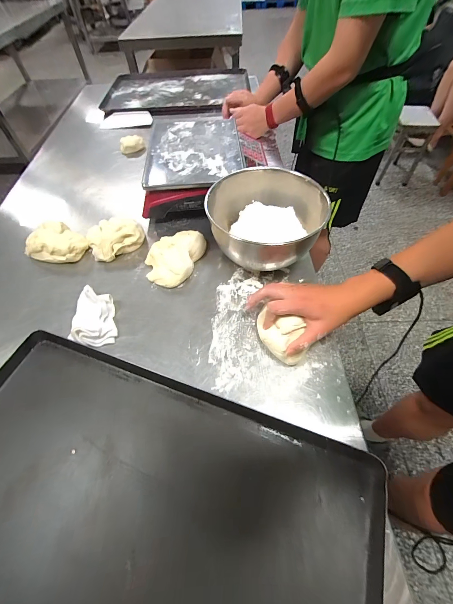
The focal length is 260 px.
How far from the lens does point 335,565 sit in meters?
0.315

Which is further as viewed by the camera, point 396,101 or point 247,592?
point 396,101

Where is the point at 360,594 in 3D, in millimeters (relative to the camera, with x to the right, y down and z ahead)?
(153, 334, 297)

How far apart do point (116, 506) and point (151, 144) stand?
719 mm

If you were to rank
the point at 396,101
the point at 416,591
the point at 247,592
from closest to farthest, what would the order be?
1. the point at 247,592
2. the point at 396,101
3. the point at 416,591

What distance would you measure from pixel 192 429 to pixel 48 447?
20.8cm

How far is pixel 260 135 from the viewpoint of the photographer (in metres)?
0.839

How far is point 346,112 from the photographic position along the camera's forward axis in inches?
28.93

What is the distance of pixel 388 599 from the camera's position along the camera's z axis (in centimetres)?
29.0

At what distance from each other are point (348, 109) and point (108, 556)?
1.061 meters

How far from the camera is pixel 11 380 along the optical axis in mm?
436

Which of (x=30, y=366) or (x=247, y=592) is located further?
(x=30, y=366)

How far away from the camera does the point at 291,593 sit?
0.312m

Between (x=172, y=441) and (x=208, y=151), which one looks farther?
(x=208, y=151)

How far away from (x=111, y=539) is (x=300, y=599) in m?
0.236

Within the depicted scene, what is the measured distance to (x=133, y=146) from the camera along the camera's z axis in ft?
2.611

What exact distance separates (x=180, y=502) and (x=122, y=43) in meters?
2.127

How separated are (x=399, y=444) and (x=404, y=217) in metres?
1.386

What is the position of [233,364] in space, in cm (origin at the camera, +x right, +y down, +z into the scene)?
(1.2, 10.5, 43.9)

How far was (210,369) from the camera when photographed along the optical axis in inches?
17.20

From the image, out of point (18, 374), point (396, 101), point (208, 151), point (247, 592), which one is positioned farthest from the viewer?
point (396, 101)

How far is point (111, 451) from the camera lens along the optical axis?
375 mm

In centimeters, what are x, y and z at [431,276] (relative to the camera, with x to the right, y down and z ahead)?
(28.9, -3.6, 36.6)
